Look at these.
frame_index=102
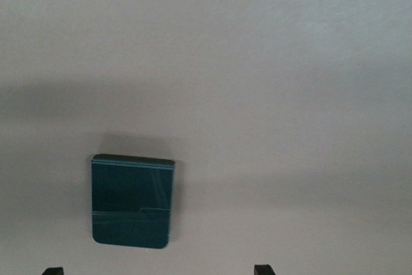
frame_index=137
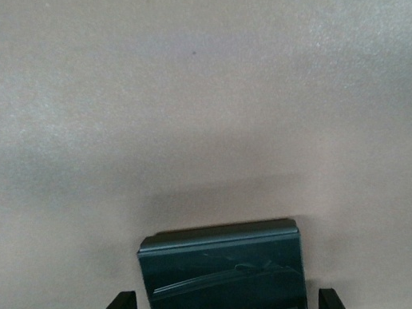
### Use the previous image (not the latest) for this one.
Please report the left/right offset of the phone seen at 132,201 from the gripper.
left by 3.0 cm

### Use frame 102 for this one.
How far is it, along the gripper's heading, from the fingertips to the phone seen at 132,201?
11.9 cm

